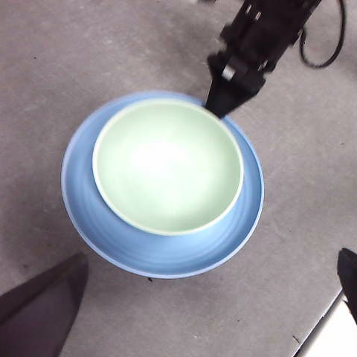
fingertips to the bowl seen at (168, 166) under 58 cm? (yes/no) yes
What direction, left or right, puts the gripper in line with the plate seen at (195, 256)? left
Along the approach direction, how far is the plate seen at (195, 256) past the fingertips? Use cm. 16.9 cm
